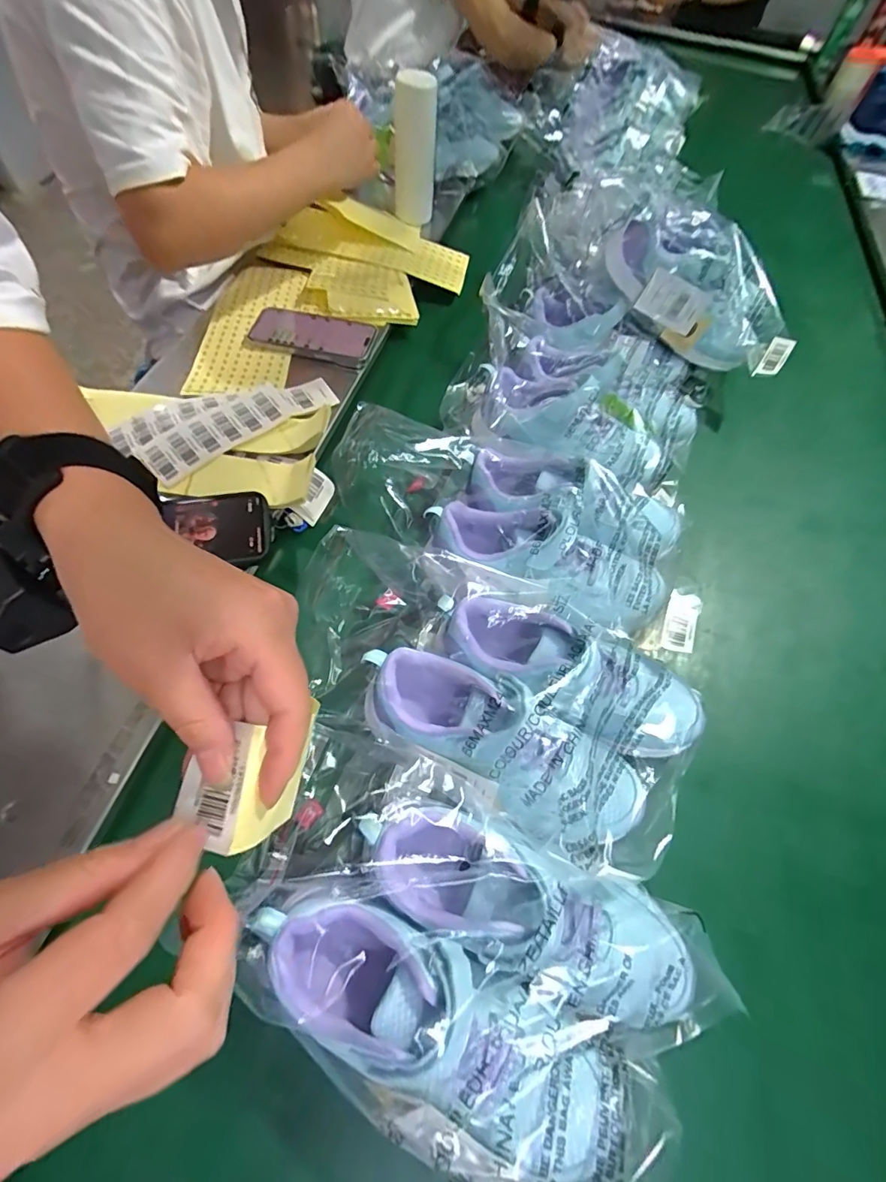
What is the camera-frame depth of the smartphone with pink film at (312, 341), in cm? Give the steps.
Edge pixels: (252, 325), (371, 349)
Actual size parallel to the image plane ≈ 16.3 cm
Size in the image = √((371 − 252)² + (349 − 325)²) = 121 px
Focal length ≈ 480 px
Distance = focal length × actual size / size in the image = 480 × 16.3 / 121 = 64.7 cm
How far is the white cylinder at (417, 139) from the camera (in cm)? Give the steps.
Edge pixels: (415, 68), (414, 227)
Actual size parallel to the image plane ≈ 26.2 cm
Size in the image = √((415 − 414)² + (227 − 68)²) = 159 px
Distance = focal length × actual size / size in the image = 480 × 26.2 / 159 = 79.1 cm
